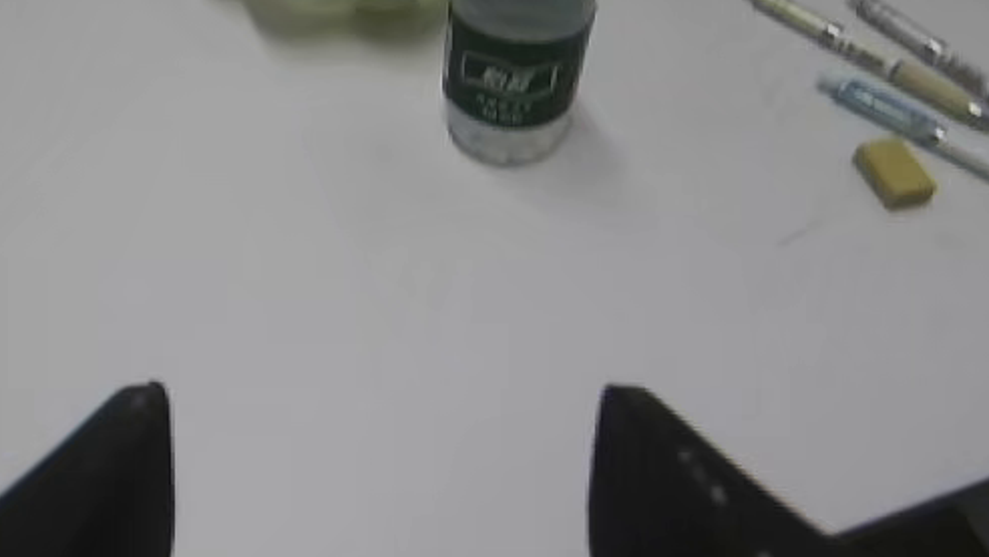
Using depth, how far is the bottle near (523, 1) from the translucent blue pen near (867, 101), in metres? roughly 0.208 m
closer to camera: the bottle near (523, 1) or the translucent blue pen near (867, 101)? the bottle
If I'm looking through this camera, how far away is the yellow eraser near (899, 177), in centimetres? roughly 45.7 cm
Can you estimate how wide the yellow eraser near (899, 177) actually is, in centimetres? roughly 2.3 cm
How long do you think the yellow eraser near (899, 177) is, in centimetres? roughly 3.5 cm
